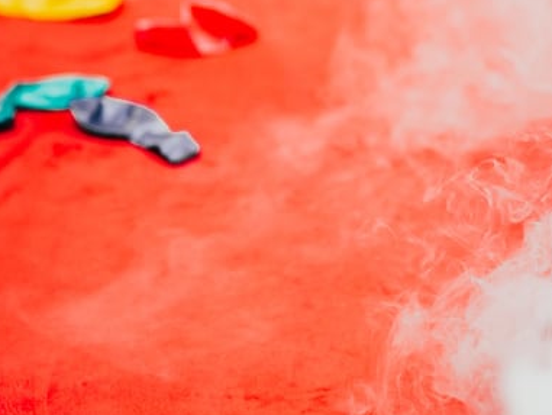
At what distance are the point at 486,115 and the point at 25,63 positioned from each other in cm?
55

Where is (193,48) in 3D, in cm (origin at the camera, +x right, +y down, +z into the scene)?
(-9, -17, 169)

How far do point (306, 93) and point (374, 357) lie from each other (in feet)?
1.65

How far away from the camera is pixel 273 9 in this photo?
5.83 ft

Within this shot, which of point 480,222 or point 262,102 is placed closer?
point 480,222

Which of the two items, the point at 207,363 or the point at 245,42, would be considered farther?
the point at 245,42

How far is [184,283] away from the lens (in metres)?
1.25

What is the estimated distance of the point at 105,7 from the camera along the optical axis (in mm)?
1800

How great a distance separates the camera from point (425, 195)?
131 centimetres

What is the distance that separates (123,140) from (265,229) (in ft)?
0.82

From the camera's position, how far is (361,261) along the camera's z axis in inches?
48.9

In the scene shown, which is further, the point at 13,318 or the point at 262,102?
the point at 262,102

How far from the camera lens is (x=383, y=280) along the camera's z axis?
47.6 inches

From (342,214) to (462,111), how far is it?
0.19 m

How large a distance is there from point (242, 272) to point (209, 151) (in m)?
0.24

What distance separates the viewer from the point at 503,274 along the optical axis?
1.13 metres

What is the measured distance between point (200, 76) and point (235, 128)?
0.47 ft

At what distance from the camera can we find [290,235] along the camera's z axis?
131 centimetres

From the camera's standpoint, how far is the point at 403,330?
1.14 m

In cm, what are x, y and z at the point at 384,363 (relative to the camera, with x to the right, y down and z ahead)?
(8, 11, 110)

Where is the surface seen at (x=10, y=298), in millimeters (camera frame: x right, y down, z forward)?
(-211, 73, 1277)
